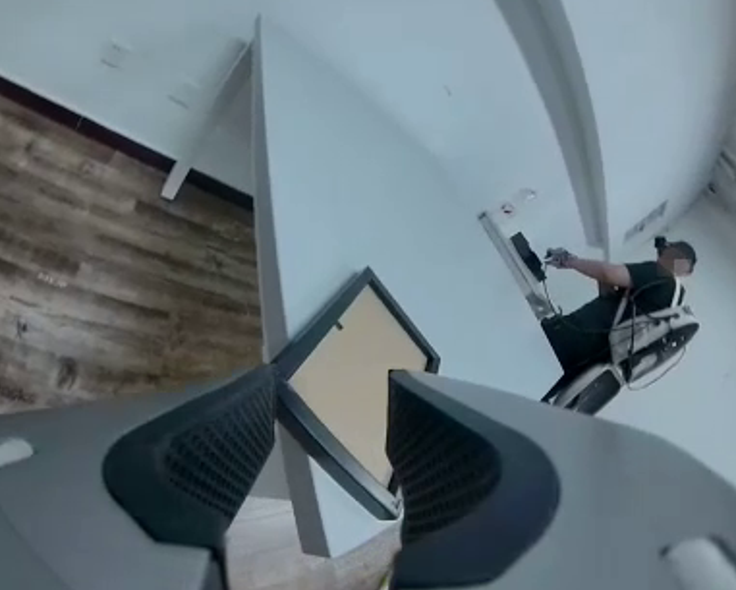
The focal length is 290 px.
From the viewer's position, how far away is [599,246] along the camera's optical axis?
252.4cm

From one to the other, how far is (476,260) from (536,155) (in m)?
1.102

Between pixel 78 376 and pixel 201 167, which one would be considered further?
pixel 201 167

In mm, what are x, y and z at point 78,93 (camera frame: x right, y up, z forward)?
(-947, 611, 535)

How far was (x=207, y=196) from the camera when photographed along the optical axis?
3.443ft

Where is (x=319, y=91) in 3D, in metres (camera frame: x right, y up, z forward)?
(-0.088, 0.387, 0.469)

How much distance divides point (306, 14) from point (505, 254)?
143.2 centimetres

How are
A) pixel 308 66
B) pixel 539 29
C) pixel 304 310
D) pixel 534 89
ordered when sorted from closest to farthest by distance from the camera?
pixel 304 310
pixel 308 66
pixel 539 29
pixel 534 89

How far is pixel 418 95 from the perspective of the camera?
2.977 feet

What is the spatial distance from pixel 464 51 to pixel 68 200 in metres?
1.429

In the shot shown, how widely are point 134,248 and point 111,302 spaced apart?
0.657 ft

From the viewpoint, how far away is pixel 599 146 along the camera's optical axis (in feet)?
3.840

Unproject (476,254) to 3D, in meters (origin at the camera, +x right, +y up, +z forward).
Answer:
(0.272, 0.095, 0.713)

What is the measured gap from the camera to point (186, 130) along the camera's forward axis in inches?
31.06

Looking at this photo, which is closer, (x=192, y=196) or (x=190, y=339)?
(x=190, y=339)

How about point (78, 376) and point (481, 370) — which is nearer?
point (481, 370)

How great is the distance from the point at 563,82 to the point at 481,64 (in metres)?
0.474

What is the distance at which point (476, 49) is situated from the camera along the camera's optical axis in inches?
31.06

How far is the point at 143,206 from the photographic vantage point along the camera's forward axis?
81.6 centimetres

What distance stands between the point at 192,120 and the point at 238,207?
42.5 centimetres

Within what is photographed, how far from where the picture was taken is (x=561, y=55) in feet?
2.703

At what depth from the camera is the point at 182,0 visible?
444 mm

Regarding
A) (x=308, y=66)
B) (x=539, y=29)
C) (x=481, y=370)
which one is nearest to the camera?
(x=481, y=370)
